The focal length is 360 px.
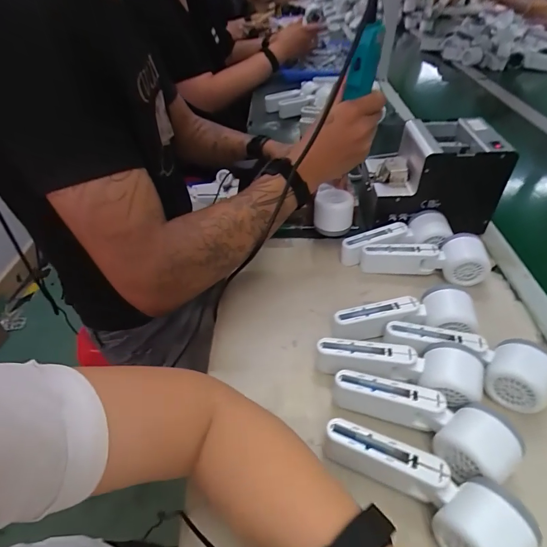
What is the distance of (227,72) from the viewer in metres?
0.972

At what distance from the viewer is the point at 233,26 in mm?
1290

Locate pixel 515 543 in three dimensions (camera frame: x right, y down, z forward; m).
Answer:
(0.177, 0.197, 0.263)

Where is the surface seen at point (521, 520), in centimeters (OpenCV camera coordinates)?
(18.5, 18.4, 26.9)

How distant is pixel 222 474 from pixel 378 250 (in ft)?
1.165

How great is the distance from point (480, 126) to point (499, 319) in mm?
284

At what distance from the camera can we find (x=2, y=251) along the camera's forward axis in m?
0.964

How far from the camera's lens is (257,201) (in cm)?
43.5

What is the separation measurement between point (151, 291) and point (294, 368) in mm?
181

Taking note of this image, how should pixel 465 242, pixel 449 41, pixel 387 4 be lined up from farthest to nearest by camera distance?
pixel 449 41, pixel 387 4, pixel 465 242

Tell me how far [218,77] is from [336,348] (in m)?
0.871

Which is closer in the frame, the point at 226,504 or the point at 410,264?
the point at 226,504

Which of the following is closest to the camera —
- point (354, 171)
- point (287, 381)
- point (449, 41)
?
point (287, 381)

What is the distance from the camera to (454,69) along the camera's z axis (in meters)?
1.245

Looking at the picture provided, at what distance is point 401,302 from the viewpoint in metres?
0.432

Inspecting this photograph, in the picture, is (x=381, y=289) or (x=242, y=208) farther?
(x=381, y=289)

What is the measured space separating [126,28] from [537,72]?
131.8cm

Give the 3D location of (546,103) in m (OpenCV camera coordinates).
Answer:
(0.940, -0.587, 1.240)

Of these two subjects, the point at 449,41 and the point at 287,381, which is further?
the point at 449,41

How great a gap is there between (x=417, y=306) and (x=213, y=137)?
48.6 cm

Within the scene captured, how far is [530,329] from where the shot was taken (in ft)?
1.462

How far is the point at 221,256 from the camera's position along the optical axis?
15.94 inches

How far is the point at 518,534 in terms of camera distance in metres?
0.265
